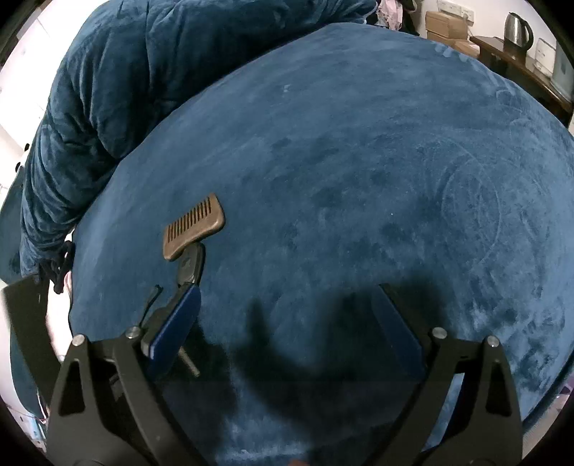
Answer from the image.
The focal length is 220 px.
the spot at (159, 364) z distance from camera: 6 cm
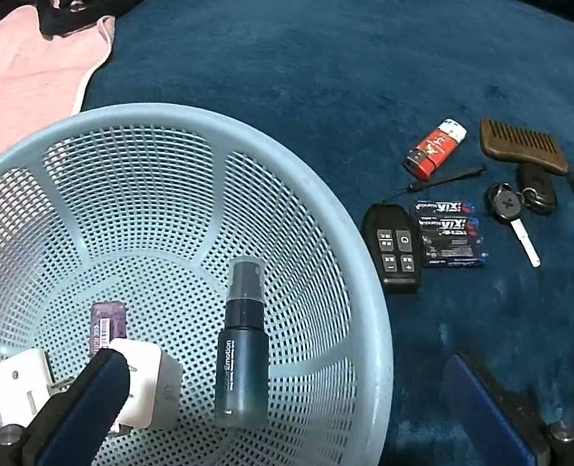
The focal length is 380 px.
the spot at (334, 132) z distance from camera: 29 cm
